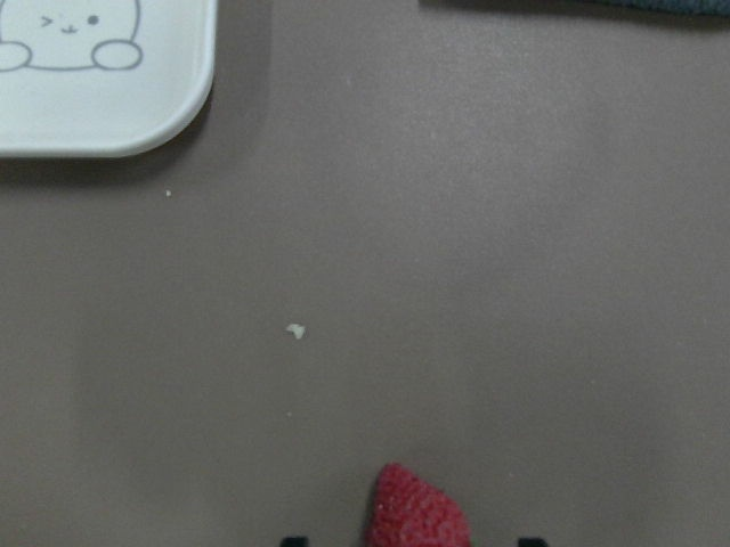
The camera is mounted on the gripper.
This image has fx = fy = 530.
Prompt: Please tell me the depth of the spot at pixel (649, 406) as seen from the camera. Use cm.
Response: 17.3 centimeters

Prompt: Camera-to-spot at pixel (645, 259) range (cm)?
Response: 18.0 centimeters

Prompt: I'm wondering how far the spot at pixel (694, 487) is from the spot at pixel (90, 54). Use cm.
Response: 25.5 centimeters

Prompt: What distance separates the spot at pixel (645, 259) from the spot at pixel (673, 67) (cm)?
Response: 7.2 centimeters

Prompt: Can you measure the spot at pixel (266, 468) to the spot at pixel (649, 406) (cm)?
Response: 12.7 centimeters

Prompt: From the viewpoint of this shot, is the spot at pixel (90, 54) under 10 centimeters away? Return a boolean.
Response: false

